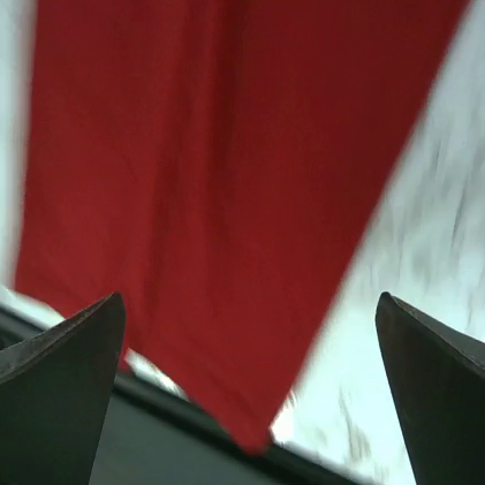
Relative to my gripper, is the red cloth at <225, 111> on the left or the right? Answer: left
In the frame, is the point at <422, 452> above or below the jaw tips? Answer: below
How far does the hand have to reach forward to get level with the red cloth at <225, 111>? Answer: 5 in
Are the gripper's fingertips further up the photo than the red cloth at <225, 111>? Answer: no
